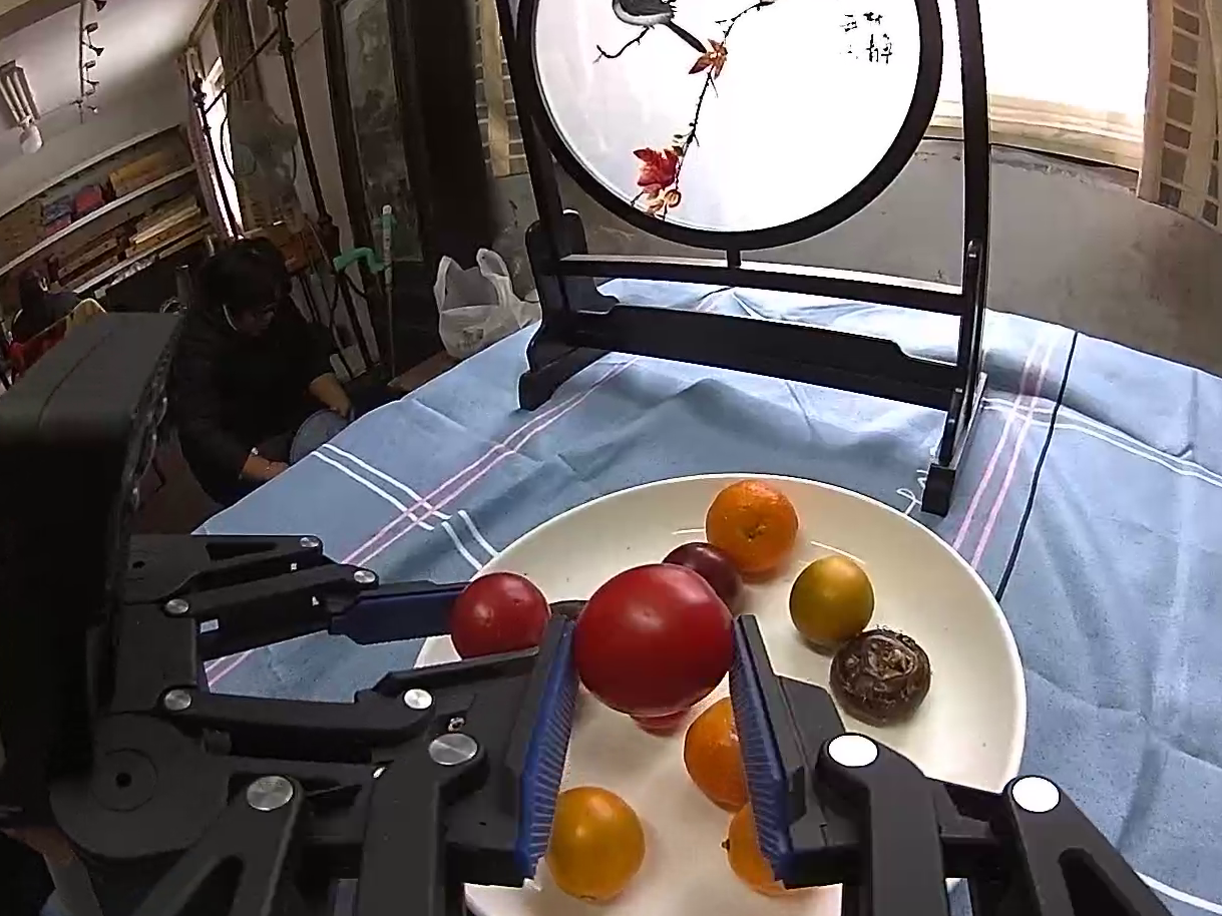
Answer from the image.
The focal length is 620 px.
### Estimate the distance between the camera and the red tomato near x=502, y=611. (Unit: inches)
6.9 inches

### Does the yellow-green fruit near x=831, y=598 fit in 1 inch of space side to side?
nope

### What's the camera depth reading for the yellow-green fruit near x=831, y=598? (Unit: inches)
9.8 inches

